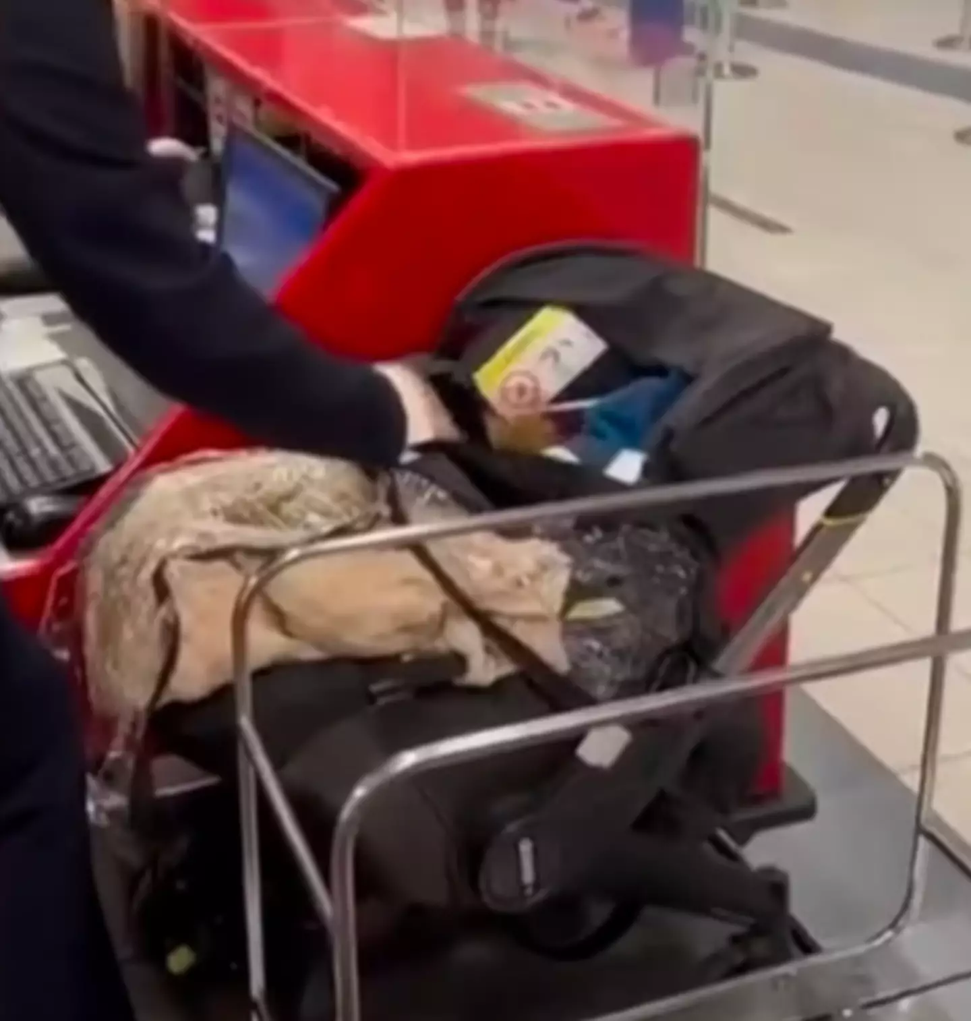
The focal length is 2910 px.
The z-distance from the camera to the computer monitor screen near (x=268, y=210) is 443.6 cm.
